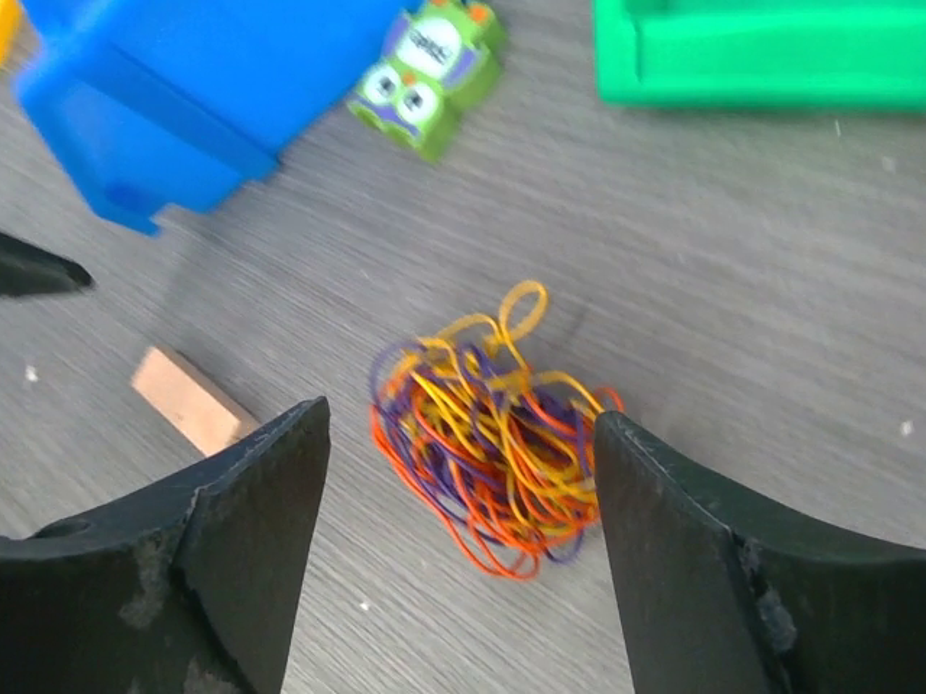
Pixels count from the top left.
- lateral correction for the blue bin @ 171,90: Left: 5 in
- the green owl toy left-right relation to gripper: Left
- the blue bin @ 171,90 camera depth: 10 in
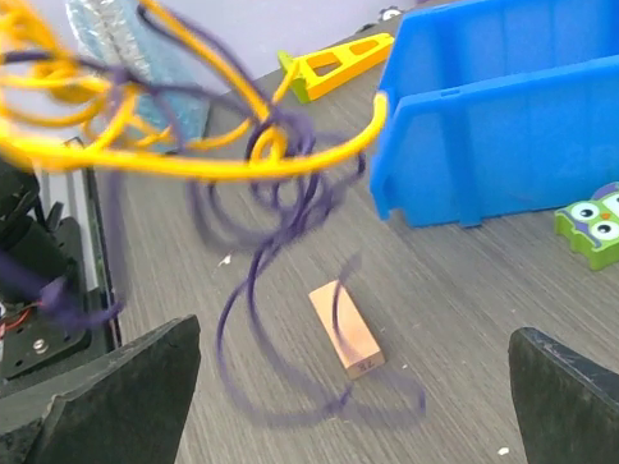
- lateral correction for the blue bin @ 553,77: Right: 5 in
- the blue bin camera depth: 13 in
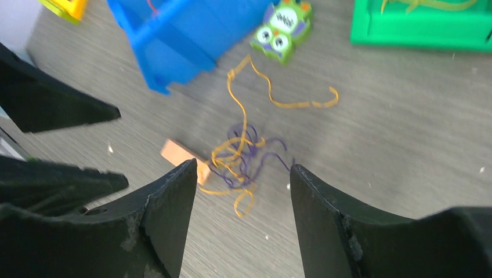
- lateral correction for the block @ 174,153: Left: 4 in
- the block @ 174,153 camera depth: 13 in
